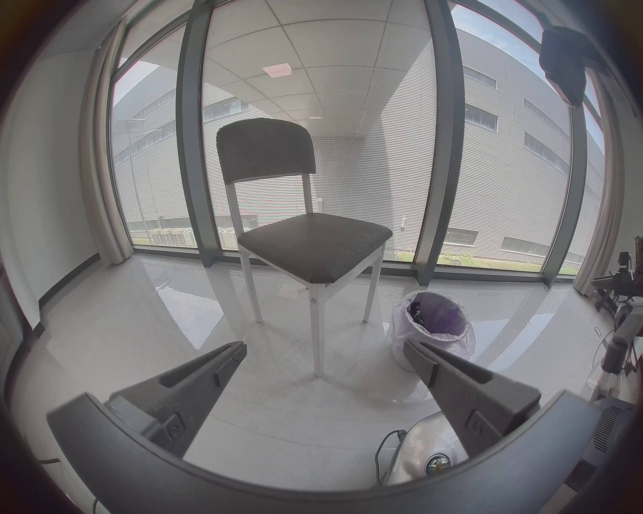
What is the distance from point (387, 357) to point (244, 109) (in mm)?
1429

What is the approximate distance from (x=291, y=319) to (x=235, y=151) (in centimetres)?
68.9

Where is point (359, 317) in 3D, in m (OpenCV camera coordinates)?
(0.175, 0.276, 0.765)

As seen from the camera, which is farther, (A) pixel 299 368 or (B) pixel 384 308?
(B) pixel 384 308

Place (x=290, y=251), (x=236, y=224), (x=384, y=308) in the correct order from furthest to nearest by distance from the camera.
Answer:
(x=384, y=308) → (x=236, y=224) → (x=290, y=251)

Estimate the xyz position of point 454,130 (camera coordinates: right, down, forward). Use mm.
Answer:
(615, -588, 561)

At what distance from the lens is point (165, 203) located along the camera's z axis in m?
1.085

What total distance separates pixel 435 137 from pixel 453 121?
0.562 ft

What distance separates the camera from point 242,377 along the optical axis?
509mm

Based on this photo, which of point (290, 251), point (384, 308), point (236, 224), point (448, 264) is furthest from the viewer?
point (448, 264)

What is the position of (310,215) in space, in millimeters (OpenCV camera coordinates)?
(-42, -163, 662)

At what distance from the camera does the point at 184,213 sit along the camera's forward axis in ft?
3.649

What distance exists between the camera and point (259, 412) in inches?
16.07

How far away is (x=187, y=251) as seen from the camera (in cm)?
120.5

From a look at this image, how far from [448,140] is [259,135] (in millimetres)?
834

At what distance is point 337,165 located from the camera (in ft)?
2.859

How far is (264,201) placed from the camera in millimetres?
999

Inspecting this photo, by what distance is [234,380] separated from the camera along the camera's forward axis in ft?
1.621

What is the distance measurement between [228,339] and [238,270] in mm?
545

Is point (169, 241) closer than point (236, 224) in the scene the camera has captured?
No

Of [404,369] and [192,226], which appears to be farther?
[192,226]

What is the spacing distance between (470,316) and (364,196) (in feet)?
2.896

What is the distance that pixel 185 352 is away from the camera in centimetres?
55.3
